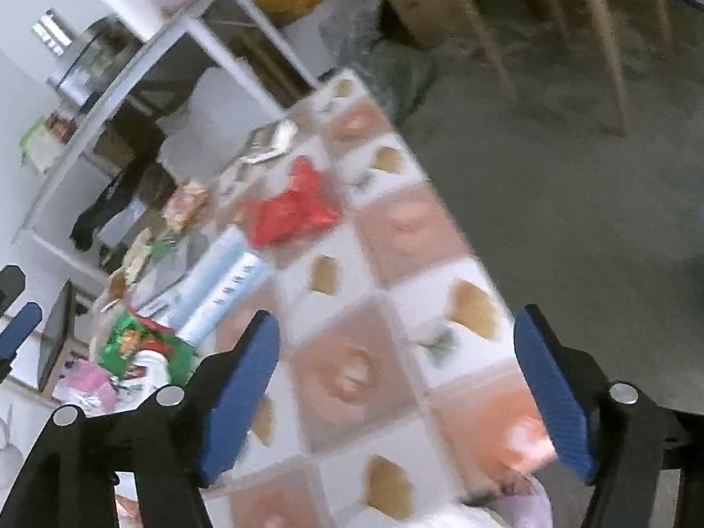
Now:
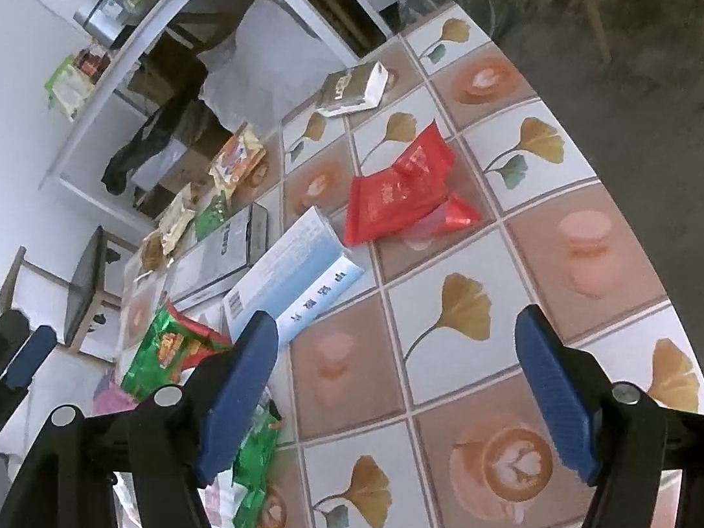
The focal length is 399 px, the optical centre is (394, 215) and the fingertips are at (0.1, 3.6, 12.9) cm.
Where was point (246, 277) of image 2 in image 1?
[186, 281]
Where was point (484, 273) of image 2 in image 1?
[338, 252]
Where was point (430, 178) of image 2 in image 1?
[309, 194]
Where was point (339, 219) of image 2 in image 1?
[250, 231]
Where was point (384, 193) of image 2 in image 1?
[279, 209]
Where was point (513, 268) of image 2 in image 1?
[356, 246]
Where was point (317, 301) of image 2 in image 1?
[233, 288]
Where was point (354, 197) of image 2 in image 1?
[259, 215]
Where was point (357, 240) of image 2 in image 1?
[260, 243]
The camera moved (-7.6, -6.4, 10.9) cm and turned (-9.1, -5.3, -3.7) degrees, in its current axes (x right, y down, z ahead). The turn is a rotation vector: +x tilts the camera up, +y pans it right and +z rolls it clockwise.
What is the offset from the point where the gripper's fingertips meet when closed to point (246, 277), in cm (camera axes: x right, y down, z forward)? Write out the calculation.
In image 1: (186, 281)
Lens distortion: large, but it has little effect on this depth
With the camera's turn undone = (186, 281) rotated by (9.1, 5.3, 3.7) degrees = (231, 204)
Shift in y = 204 − 277 = -73 px
Pixels from centre = 204 − 215 = -11 px
Depth = (focal length × move down − pixels from centre × move ahead) / shift = (399 × (-6.4) − (-11) × 10.9) / (-73) = (-2553.6 − (-119.9)) / (-73) = -2433.7 / (-73) = 33.3 cm
Right of the camera ≈ -13.1 cm
Down from the camera ≈ 5.5 cm
Offset = (right, down, depth) − fingertips = (-13.1, 5.5, 33.3) − (0.1, 3.6, 12.9) = (-13.2, 1.9, 20.4) cm
Between the fingers? no
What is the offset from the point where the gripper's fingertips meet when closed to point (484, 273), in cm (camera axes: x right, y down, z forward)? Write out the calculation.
In image 1: (338, 252)
Lens distortion: small
With the camera's turn undone = (338, 252) rotated by (9.1, 5.3, 3.7) degrees = (375, 186)
Shift in x = 375 − 484 = -109 px
Pixels from centre = 375 − 394 = -19 px
Depth = (focal length × move right − pixels from centre × move ahead) / shift = (399 × (-7.6) − (-19) × 10.9) / (-109) = (-3032.4 − (-207.1)) / (-109) = -2825.3 / (-109) = 25.9 cm
Right of the camera ≈ 6.0 cm
Down from the camera ≈ 3.9 cm
Offset = (right, down, depth) − fingertips = (6.0, 3.9, 25.9) − (0.1, 3.6, 12.9) = (5.9, 0.3, 13.0) cm
Between the fingers? no
